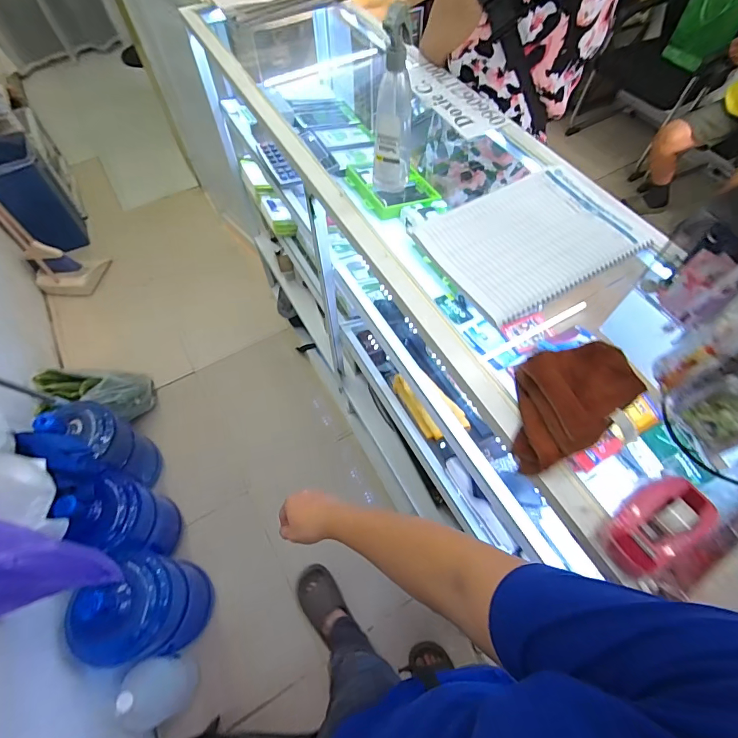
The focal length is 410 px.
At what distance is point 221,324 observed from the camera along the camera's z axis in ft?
6.039

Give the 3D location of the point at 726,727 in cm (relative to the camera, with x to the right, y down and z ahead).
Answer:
(14.2, 14.2, 16.2)

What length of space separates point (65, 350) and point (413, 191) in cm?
164.9

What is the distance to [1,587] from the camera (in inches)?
28.05

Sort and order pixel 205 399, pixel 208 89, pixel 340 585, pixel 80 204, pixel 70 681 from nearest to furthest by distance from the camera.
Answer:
pixel 70 681 < pixel 208 89 < pixel 340 585 < pixel 205 399 < pixel 80 204

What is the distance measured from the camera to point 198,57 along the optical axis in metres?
1.106

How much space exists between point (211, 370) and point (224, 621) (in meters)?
0.940

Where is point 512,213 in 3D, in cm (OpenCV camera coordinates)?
(21.8, -23.6, 61.9)

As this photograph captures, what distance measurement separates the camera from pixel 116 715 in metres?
0.976

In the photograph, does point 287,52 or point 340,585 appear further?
point 287,52

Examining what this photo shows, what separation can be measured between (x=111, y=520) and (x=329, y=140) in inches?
48.62

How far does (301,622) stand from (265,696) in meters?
0.208

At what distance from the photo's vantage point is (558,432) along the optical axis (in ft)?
1.416

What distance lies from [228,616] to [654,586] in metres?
1.281

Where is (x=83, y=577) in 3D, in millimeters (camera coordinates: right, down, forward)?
(-575, 420, 819)

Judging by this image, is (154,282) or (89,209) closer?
(154,282)

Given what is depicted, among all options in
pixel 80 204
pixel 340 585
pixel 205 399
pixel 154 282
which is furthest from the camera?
pixel 80 204

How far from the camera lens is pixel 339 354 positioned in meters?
1.168

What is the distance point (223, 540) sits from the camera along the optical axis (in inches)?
52.89

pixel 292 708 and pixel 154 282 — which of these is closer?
pixel 292 708

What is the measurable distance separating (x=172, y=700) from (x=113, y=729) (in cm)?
18.9

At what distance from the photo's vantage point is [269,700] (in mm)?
1204

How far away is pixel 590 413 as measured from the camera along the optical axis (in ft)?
1.412
